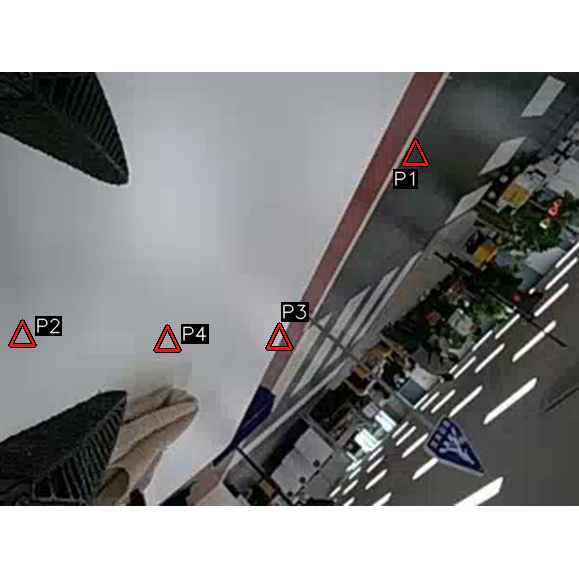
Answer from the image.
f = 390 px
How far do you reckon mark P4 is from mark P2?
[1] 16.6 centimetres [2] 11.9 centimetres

1

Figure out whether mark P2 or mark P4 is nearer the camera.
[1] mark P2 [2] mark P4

1

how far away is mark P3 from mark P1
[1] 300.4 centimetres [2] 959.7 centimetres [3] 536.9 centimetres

1

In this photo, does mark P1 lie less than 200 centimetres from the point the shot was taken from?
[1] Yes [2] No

2

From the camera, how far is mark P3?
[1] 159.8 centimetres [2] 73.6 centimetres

2

